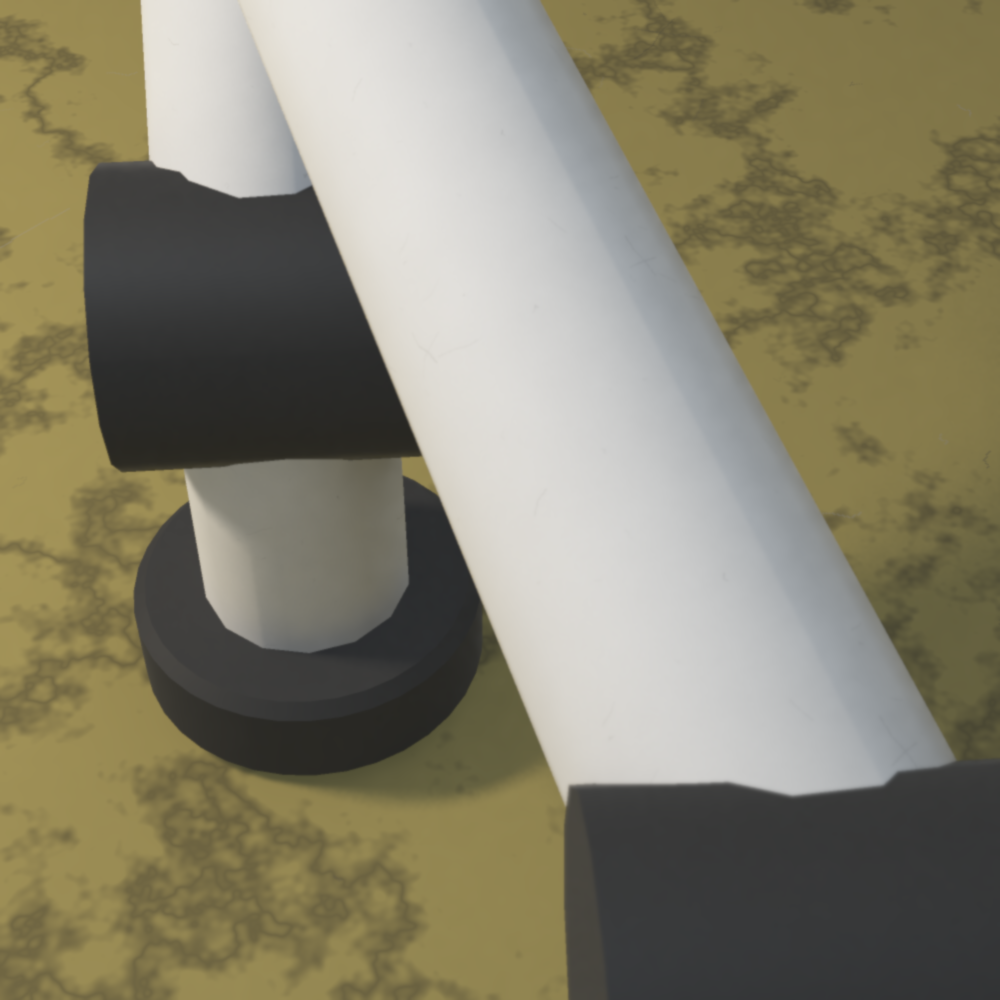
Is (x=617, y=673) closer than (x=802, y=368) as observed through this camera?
Yes

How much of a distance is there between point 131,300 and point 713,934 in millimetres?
260

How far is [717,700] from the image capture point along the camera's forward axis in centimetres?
29.9

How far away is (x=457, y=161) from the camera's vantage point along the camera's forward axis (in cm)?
36.9

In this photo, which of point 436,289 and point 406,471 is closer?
point 436,289

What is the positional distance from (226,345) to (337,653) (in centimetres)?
12.8

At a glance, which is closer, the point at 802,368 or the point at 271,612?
the point at 271,612

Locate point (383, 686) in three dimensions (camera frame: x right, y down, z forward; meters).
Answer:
(-0.034, 0.055, 0.557)

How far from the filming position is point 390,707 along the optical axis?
1.837 ft

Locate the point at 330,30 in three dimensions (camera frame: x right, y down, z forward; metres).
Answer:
(-0.036, -0.099, 0.400)

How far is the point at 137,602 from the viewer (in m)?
0.582

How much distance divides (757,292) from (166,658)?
288mm

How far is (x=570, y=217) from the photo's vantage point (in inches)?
14.12

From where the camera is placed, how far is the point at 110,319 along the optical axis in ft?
1.535

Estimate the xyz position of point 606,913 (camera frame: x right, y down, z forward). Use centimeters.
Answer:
(1.5, 5.8, 26.7)

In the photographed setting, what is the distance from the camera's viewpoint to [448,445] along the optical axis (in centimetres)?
35.1

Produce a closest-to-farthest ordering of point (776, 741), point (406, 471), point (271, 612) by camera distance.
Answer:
point (776, 741), point (271, 612), point (406, 471)

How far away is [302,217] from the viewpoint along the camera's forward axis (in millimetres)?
474

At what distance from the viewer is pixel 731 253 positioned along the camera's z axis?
2.453 feet

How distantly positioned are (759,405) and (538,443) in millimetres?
47

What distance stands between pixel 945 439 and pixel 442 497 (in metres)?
0.360

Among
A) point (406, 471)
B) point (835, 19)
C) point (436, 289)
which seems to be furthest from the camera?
point (835, 19)

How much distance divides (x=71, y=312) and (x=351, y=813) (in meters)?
0.257
